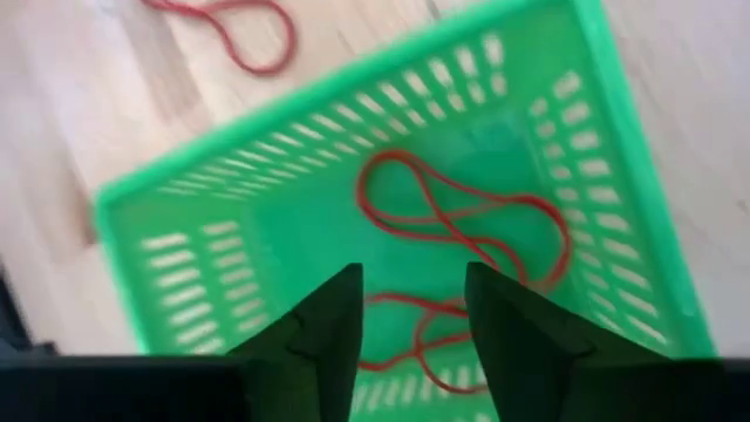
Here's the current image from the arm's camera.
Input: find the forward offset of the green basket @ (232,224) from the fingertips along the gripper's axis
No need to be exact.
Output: Around 6 centimetres
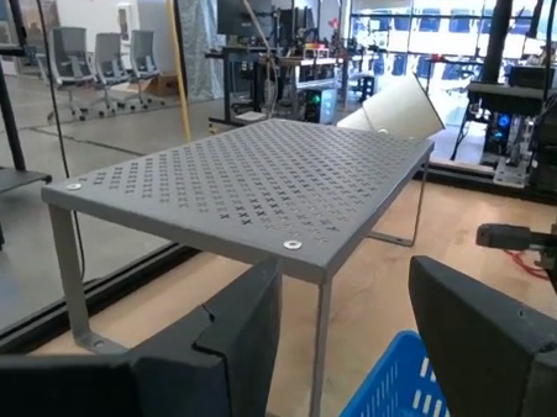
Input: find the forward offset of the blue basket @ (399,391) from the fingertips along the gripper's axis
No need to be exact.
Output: Around 11 centimetres
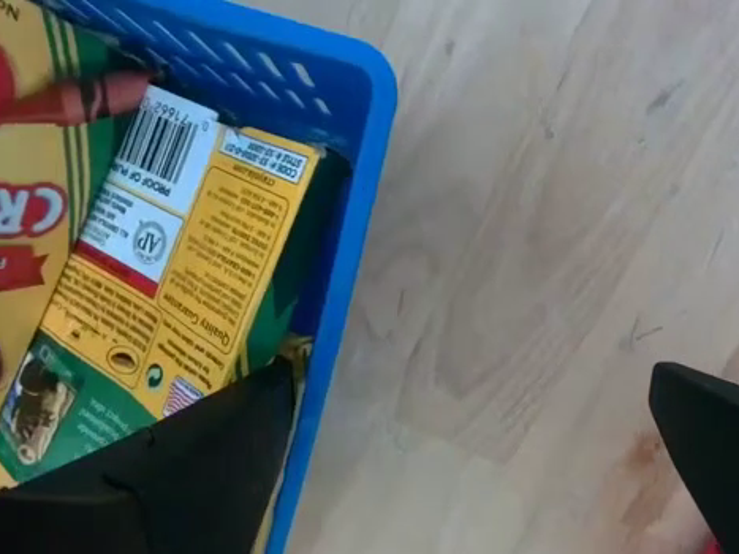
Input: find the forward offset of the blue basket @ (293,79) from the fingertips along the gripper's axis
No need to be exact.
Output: Around 1 centimetre
